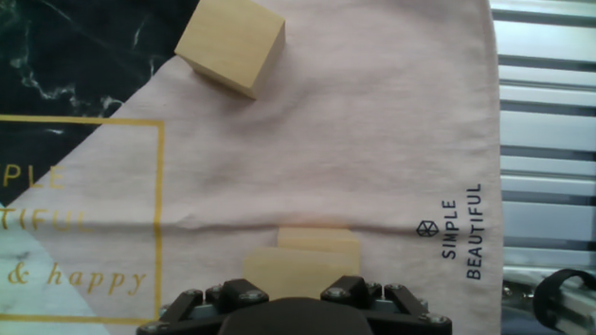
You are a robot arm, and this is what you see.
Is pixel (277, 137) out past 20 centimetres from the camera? Yes.
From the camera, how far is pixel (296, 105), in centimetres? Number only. 36.7
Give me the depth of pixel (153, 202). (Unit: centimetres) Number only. 36.3
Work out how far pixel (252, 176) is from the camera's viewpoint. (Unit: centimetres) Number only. 36.5
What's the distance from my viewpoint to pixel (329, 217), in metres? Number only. 0.365
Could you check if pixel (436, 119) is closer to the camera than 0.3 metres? No.
